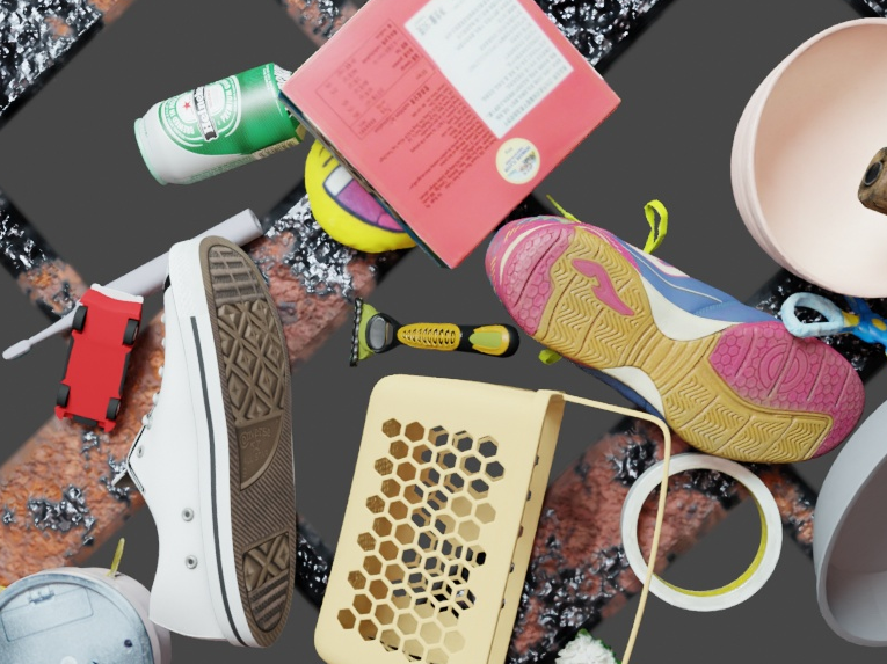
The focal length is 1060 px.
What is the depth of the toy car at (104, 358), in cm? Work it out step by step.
Edges: (113, 290), (80, 422)
True span ≈ 8.7 cm
Span in the image = √((113 − 80)² + (422 − 290)²) = 136 px
Depth = focal length × true span ÷ span in the image = 1060 × 8.7 ÷ 136 = 67.8 cm
